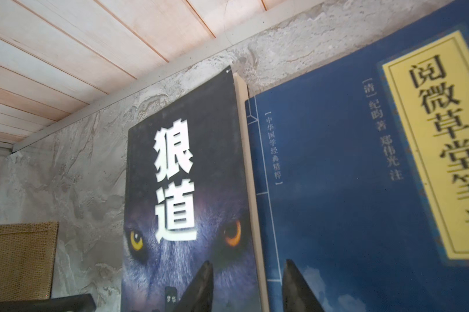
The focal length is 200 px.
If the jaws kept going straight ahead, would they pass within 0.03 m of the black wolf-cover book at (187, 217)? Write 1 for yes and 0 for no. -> 0
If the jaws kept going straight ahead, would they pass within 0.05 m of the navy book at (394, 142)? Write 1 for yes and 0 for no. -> 0
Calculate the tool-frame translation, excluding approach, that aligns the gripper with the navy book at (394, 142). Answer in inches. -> Go 2.9 in right and 2.0 in up.
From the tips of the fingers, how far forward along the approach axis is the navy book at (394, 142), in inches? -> 1.3 in ahead.
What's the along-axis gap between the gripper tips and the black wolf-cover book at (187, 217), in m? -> 0.057 m or so.
